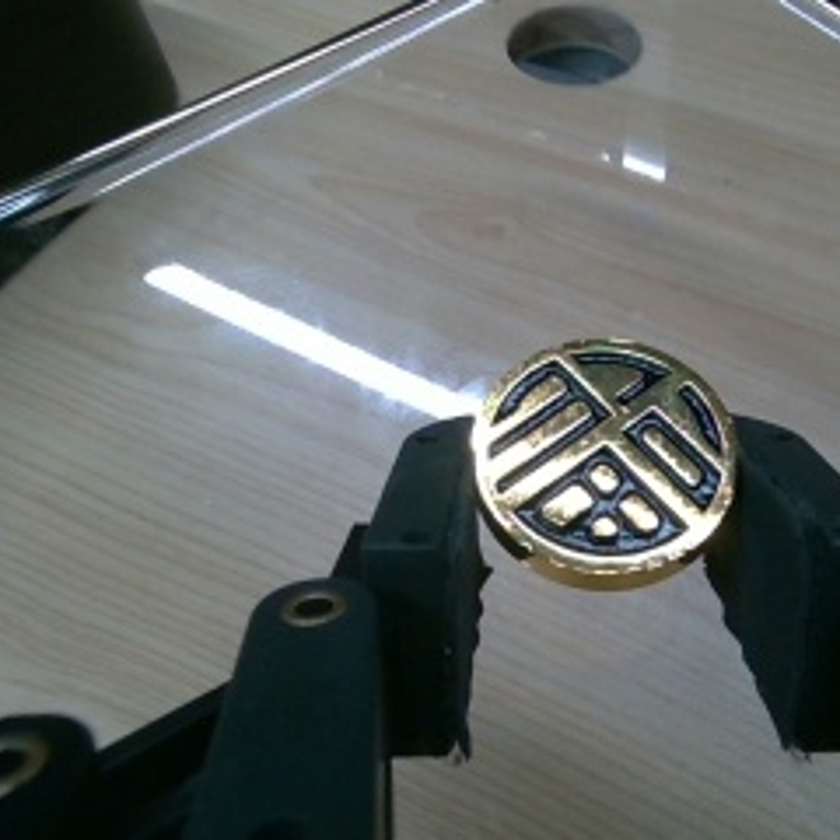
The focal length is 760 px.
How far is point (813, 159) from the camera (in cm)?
24.7
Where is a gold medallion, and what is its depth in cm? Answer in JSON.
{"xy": [600, 435], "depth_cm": 9.0}
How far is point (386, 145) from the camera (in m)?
0.253
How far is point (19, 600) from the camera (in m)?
0.174
